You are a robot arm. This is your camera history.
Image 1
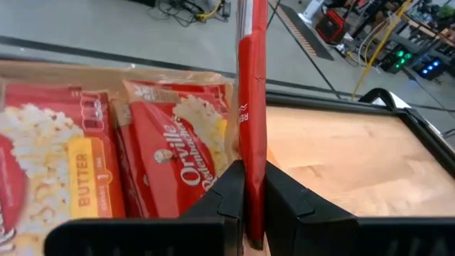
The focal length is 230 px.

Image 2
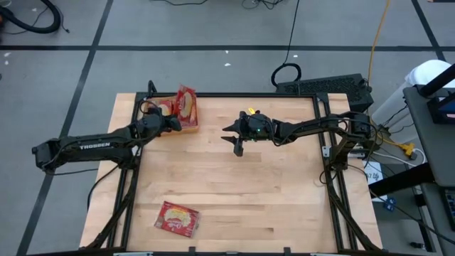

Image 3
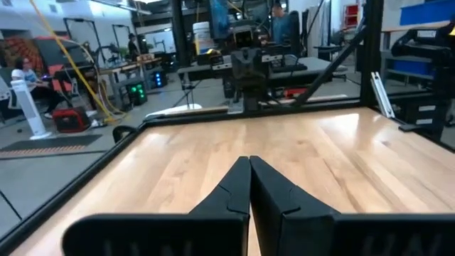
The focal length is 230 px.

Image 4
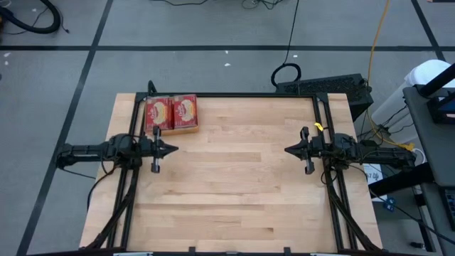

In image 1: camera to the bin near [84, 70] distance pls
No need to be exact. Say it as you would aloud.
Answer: Eighteen centimetres.
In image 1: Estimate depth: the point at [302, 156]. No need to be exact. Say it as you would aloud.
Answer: Thirty-four centimetres.
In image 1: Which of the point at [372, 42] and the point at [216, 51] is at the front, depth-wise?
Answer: The point at [216, 51].
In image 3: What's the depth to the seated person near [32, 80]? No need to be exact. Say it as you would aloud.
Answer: Three hundred sixty centimetres.
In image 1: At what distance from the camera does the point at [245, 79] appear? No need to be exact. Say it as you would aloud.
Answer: Ten centimetres.
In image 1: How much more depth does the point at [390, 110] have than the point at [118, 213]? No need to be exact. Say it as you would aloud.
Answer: Forty-four centimetres.
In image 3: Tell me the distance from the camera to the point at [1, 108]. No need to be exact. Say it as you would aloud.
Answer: Four hundred twenty-four centimetres.
